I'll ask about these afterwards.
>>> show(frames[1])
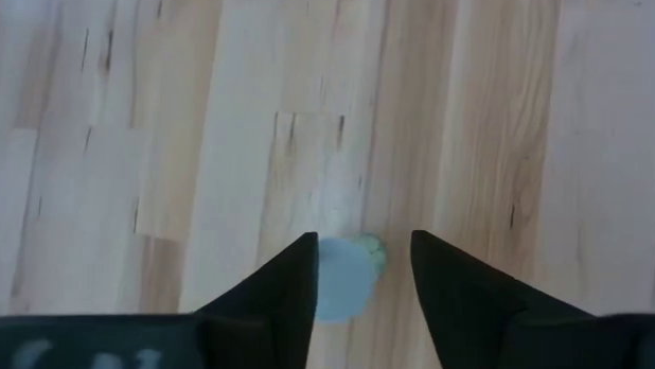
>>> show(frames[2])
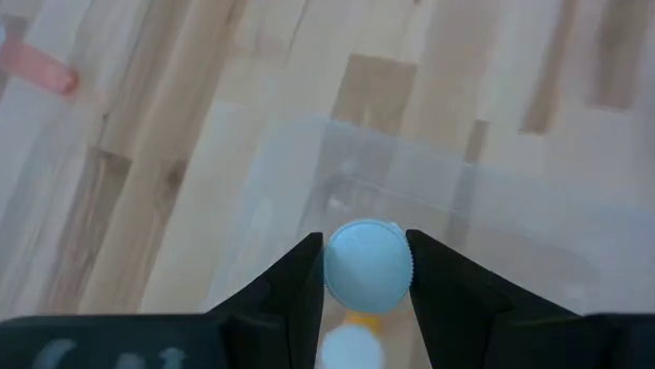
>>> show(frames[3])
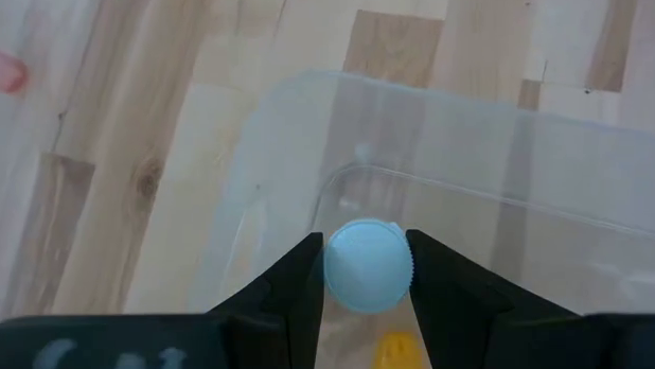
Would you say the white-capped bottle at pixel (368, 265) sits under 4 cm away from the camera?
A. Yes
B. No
B
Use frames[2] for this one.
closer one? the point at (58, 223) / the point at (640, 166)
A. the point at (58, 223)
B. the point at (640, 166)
B
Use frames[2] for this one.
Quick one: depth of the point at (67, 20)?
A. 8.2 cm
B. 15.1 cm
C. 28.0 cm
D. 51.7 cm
C
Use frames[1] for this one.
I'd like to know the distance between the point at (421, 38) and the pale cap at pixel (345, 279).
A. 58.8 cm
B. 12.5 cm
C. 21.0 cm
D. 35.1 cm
B
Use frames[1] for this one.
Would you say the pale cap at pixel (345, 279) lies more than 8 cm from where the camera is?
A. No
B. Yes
B
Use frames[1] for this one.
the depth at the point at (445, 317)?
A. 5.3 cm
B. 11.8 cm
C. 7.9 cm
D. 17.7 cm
C
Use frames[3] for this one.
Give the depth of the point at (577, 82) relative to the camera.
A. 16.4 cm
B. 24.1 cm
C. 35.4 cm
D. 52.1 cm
A
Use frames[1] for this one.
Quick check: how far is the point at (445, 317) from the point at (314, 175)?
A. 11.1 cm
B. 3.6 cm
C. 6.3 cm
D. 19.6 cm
A
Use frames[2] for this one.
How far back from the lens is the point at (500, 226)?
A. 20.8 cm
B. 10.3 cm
A
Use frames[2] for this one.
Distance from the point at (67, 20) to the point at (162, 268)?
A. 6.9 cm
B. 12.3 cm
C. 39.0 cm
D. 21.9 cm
D
